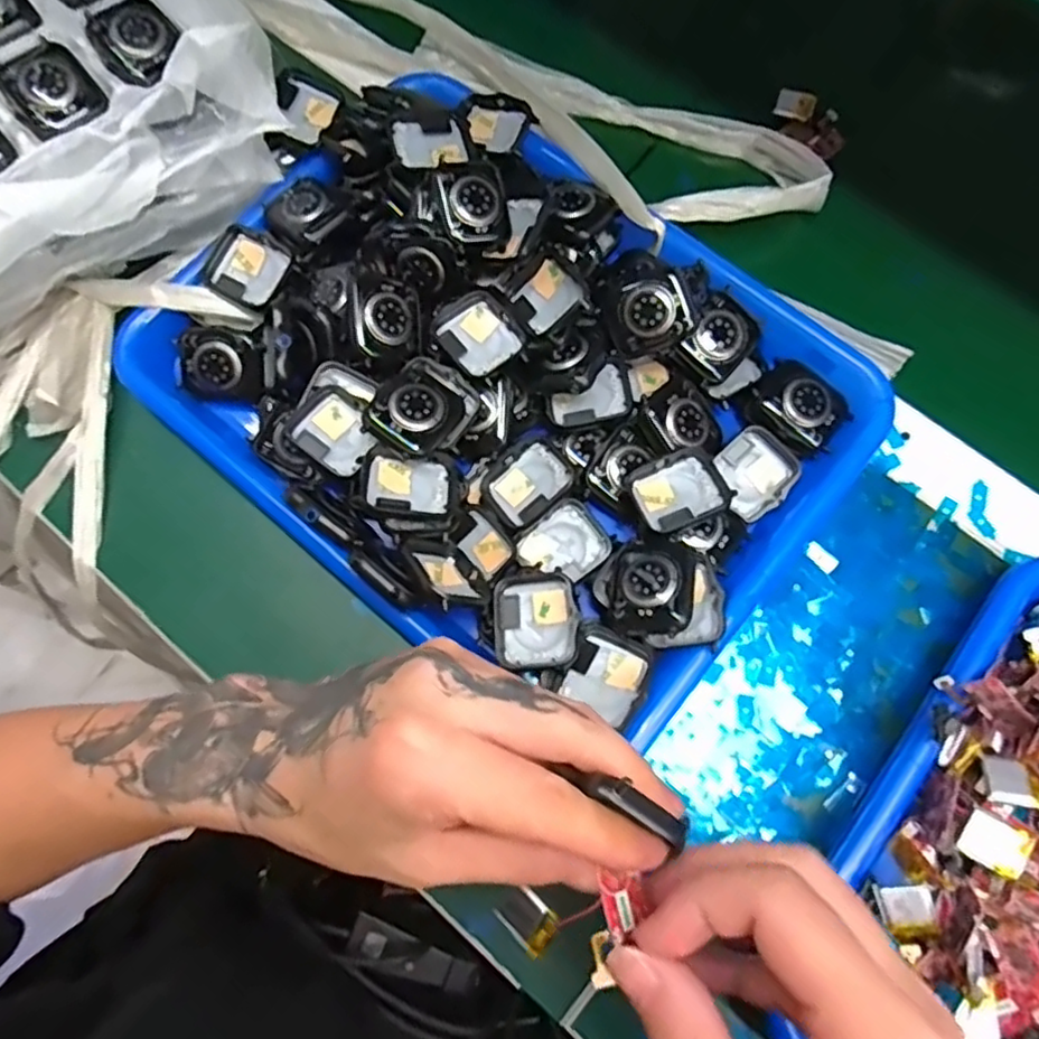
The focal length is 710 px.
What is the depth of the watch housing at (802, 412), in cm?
35.8
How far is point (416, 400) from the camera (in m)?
0.332
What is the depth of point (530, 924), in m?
0.229
